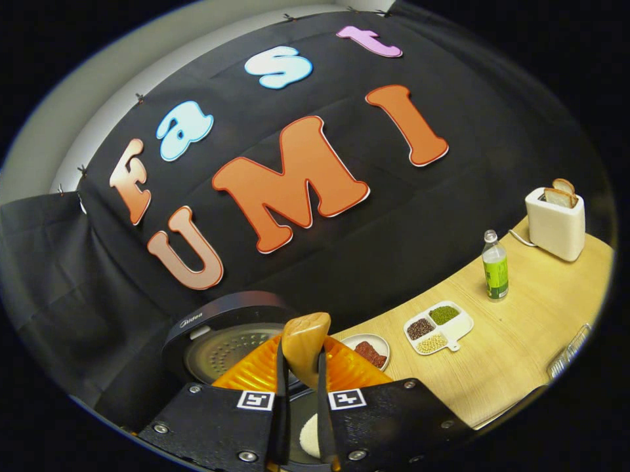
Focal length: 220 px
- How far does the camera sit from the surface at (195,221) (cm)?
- 65.3 centimeters or so.
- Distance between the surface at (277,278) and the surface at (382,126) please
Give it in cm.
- They're about 64.7 centimeters apart.
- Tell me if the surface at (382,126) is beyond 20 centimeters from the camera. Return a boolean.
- true
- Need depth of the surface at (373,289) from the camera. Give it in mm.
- Its depth is about 672 millimeters.
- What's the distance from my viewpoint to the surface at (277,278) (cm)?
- It's roughly 69.1 centimeters from the lens.
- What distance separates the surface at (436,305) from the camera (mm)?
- Around 513 millimeters.
